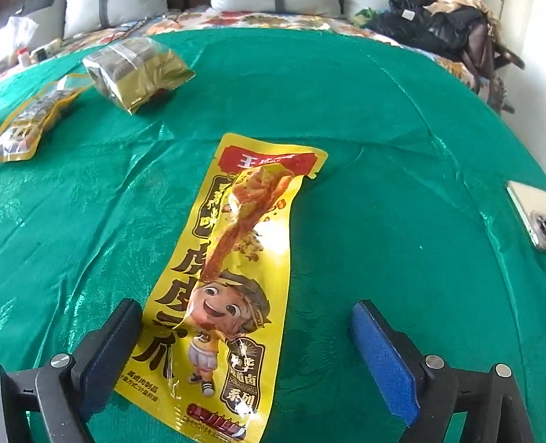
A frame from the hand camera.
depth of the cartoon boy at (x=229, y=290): 10.6 centimetres
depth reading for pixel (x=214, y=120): 20.8 centimetres
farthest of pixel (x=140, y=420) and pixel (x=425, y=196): Pixel (x=425, y=196)
